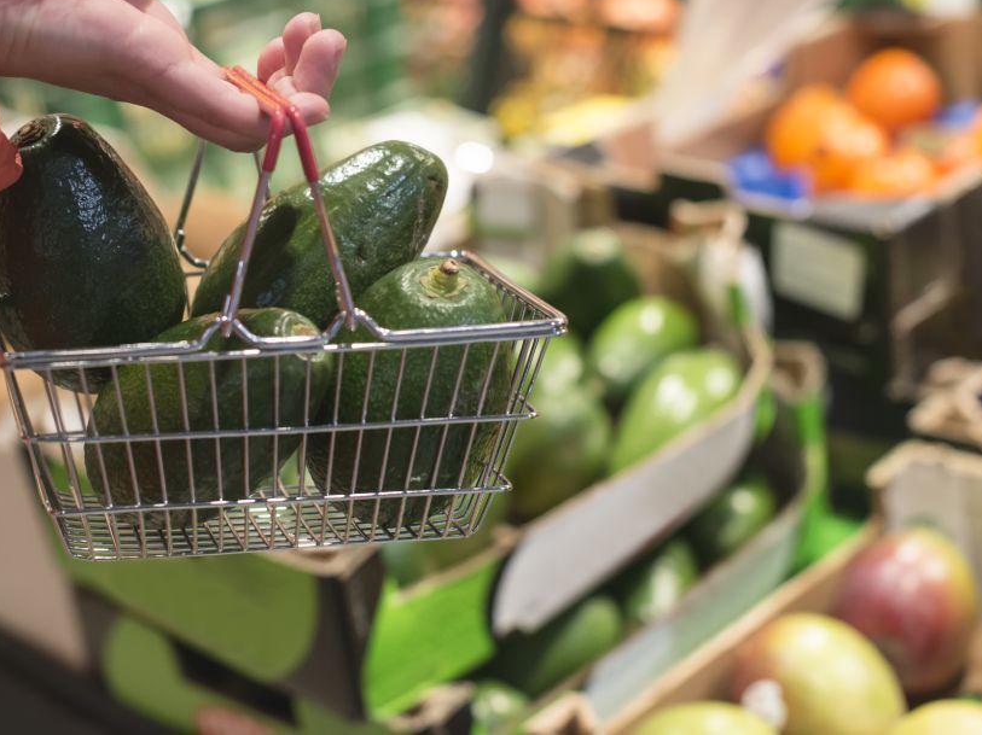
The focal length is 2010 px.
**Need depth of the green avocado at pixel (77, 249) from the camera.**
72 cm.

**Estimate how far the metal shopping basket at pixel (278, 418) lies from the surface at (378, 493) in the physical scene.**
5 cm.

**What is the depth value of the metal shopping basket at pixel (278, 418)?**
71 cm.

**distance the surface at (127, 258) and the green avocado at pixel (77, 249)**
2 cm.

**Please tell me the depth of the surface at (106, 45) as seen from the camera.**
69 cm.

